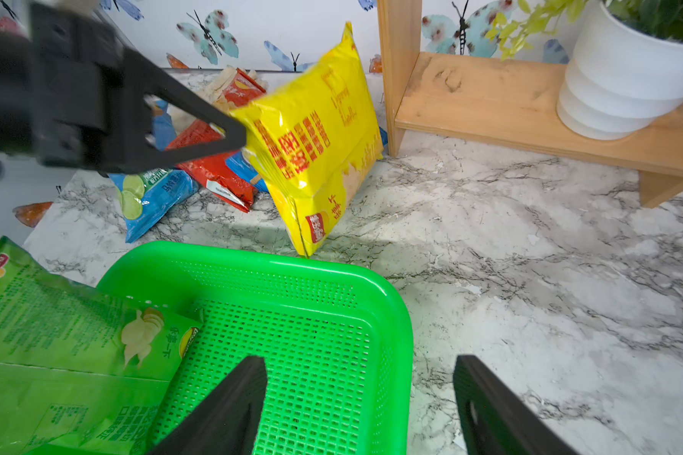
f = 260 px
1. Which half of the photo could you skip when looking for the part of the green bag at column 85, row 353, right or left?
A. left
B. right
B
2. Suppose the green bag at column 85, row 353 moved straight down the image without any sideways drift. Would it end up in the right half of the frame?
A. yes
B. no
B
